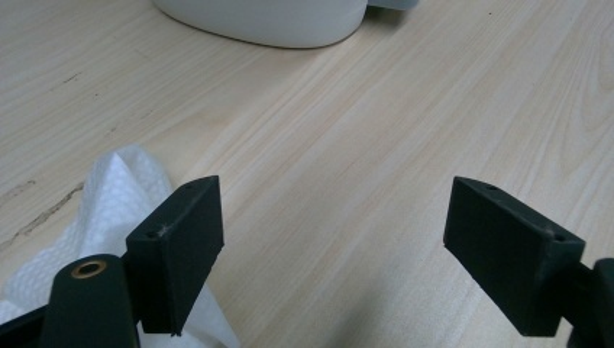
**Would the point at (x=501, y=60) be more than 10 centimetres from the camera in this shot? Answer yes or no.**
Yes.

**closer one? the point at (x=271, y=70) / the point at (x=436, y=292)**
The point at (x=436, y=292) is closer to the camera.

**Please report the distance between the lens and the point at (x=89, y=42).**
I'd estimate 22.3 centimetres.

**Hey, which is nearer the camera, the point at (x=220, y=268) or the point at (x=267, y=126)?**
The point at (x=220, y=268) sits closer.

**The point at (x=568, y=181) is how far from the camera?**
Looks like 17.0 centimetres.

